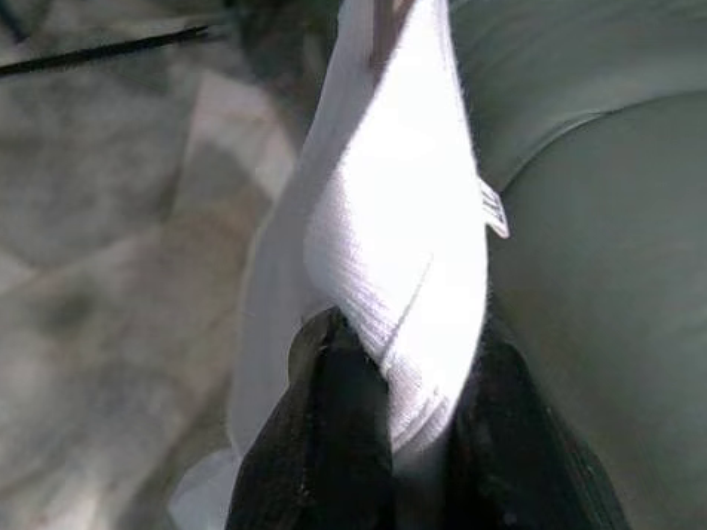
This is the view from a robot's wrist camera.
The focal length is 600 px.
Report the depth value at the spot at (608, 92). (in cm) I'd estimate 42.3 cm.
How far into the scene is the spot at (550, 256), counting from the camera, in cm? Roughly 42.0 cm.
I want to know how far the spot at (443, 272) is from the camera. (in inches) About 2.7 in from the camera.
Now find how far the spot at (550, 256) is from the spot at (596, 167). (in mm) 67 mm
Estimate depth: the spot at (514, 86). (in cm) 44.0 cm or so.
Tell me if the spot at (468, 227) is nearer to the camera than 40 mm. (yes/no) no
